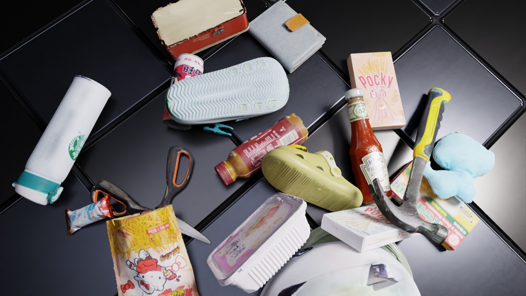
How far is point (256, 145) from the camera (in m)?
0.646
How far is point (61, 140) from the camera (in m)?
0.617
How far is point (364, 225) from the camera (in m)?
0.594
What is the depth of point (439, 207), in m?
0.671
